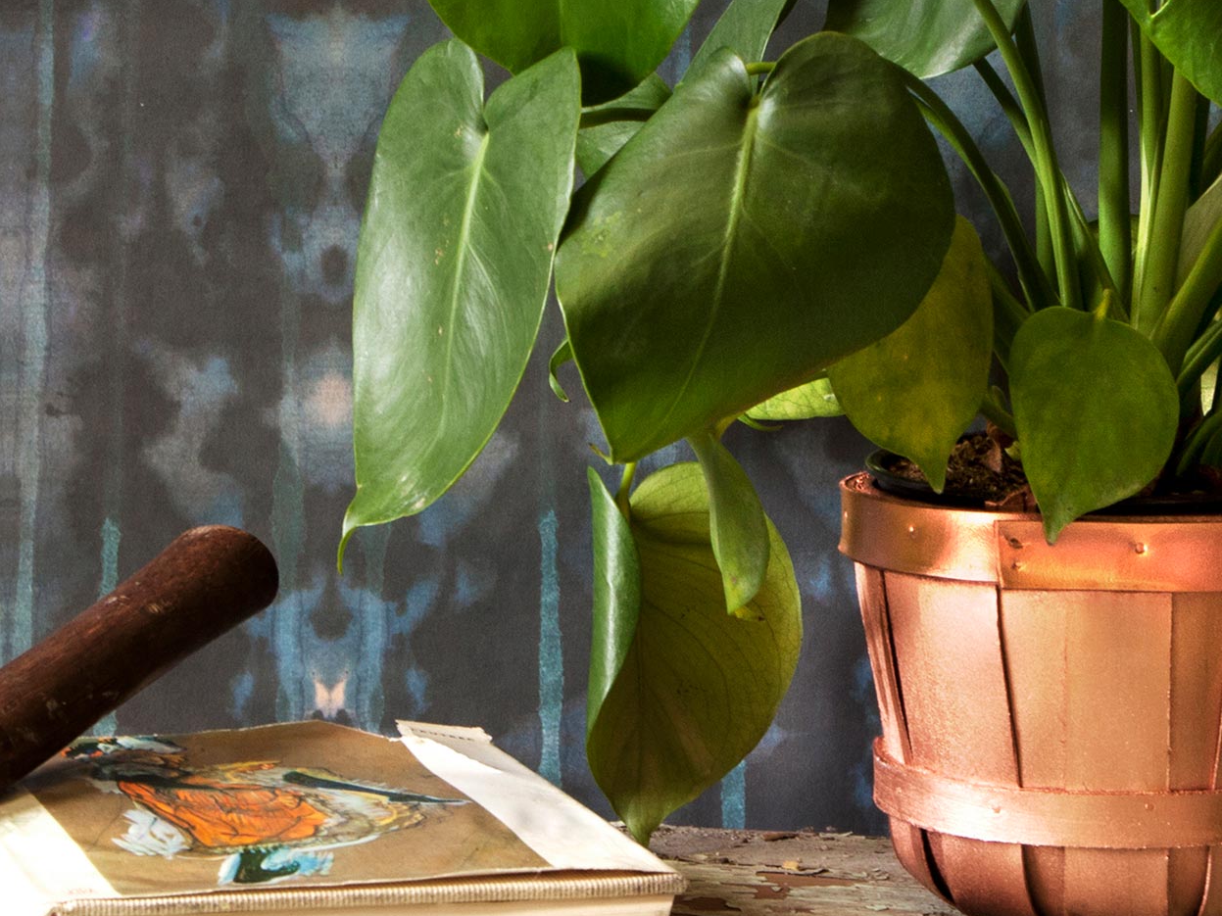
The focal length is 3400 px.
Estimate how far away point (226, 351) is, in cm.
128.2
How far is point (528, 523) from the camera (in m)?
1.288
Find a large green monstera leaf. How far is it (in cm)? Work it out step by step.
Location: (455, 270)
Opposite edges: (395, 516), (480, 65)
Size in the image = √((480 - 395)² + (516 - 65)²) = 459 px
Physical size ≈ 13.7 cm
Depth = focal length · physical size / size in the image = 3400 · 13.7 / 459 = 101.5 cm
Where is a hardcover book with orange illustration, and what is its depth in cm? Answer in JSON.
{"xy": [300, 863], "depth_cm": 97.8}
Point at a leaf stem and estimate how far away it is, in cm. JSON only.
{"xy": [987, 15], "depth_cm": 106.4}
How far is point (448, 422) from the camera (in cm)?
99.5
